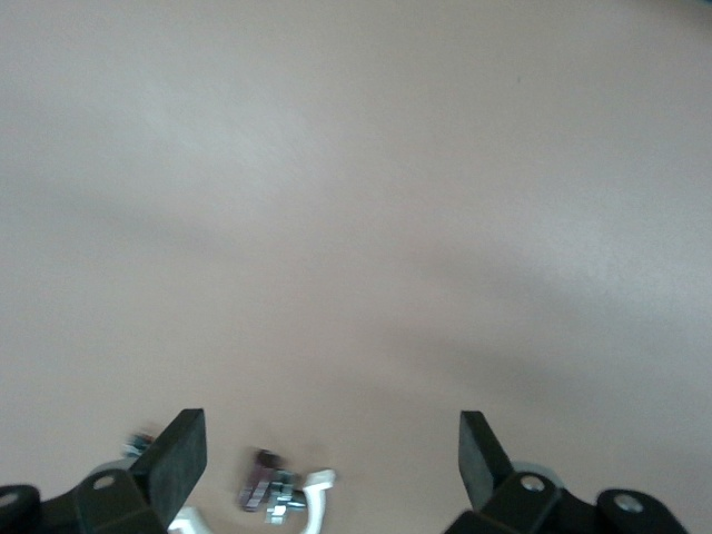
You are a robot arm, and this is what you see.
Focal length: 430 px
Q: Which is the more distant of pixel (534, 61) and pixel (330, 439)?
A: pixel (330, 439)
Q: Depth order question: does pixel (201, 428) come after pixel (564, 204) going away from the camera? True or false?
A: False
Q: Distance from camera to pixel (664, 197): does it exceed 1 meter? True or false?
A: False
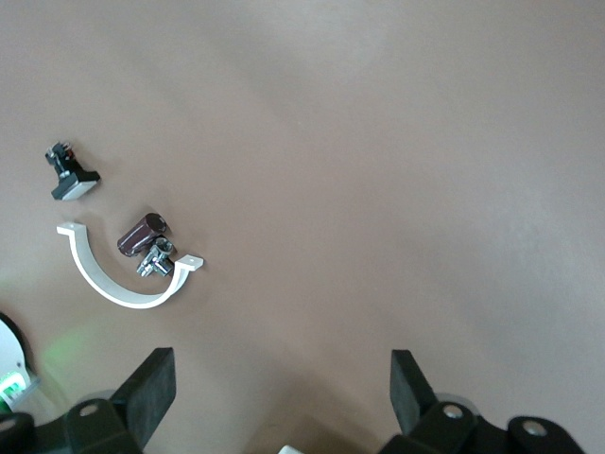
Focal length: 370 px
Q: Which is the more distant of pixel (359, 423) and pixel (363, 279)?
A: pixel (359, 423)
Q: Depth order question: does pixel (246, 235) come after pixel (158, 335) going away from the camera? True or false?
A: False
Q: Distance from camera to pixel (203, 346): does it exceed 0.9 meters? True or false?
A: False
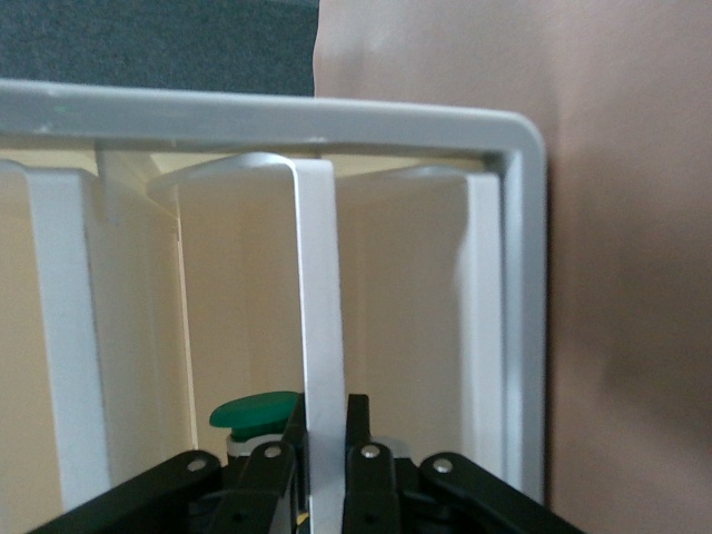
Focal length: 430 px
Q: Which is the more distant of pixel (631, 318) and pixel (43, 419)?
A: pixel (43, 419)
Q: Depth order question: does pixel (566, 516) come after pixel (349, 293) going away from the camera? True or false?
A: False
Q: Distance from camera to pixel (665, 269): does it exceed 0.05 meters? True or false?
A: True
